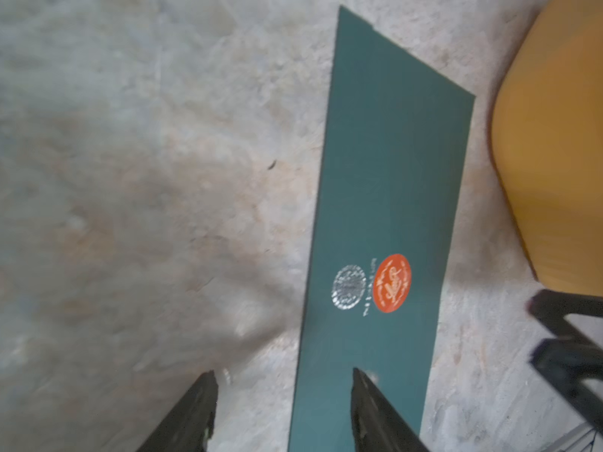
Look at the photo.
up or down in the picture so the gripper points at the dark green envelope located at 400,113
Up.
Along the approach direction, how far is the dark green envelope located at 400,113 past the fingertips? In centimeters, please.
Roughly 7.4 centimeters.
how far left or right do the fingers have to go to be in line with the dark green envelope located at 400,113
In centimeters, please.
Right 5.7 centimeters.
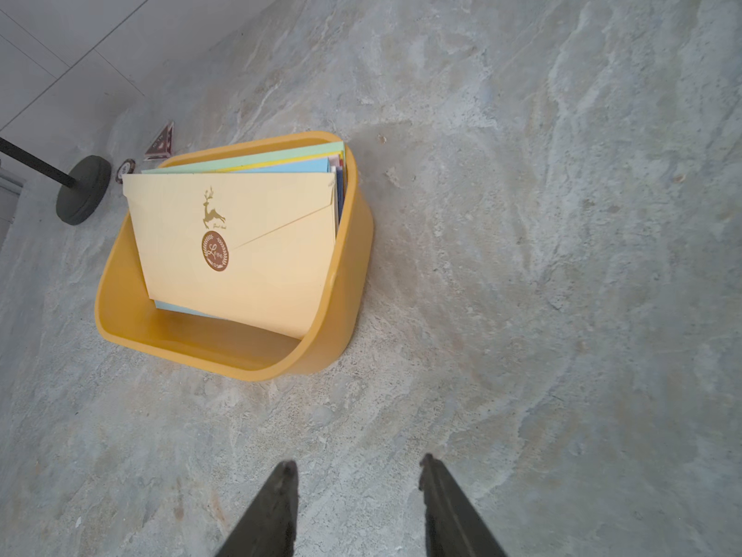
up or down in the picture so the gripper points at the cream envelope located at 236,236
Up.
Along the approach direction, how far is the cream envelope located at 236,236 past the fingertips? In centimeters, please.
Roughly 16.6 centimeters.
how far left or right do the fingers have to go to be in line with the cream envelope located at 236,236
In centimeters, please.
Left 9.4 centimeters.
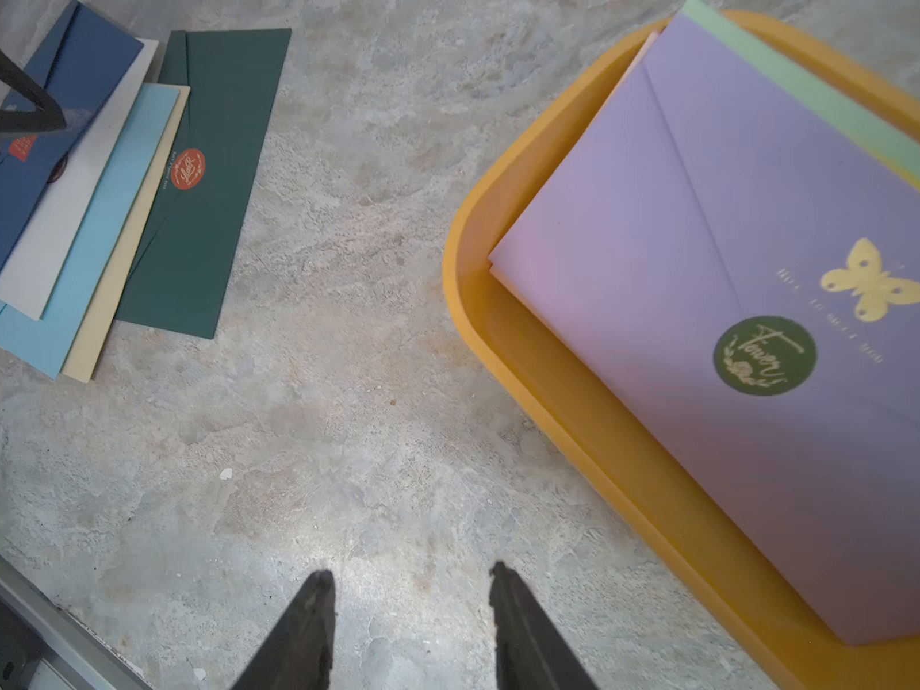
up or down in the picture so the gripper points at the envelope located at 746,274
Up.
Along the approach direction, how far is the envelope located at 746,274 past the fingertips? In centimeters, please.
Roughly 8.1 centimeters.
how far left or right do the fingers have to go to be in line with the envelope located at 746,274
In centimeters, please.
Right 12.4 centimeters.
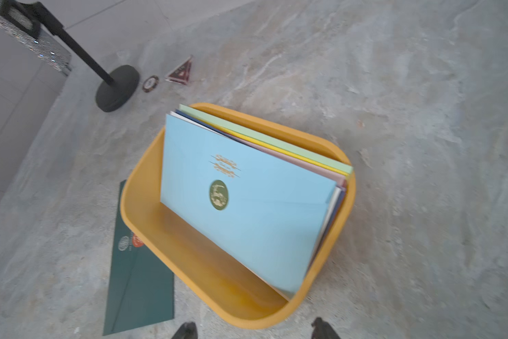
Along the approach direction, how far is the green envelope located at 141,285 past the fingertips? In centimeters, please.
Roughly 16.1 centimeters.
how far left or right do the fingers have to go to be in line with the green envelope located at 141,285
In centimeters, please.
Left 15.0 centimeters.
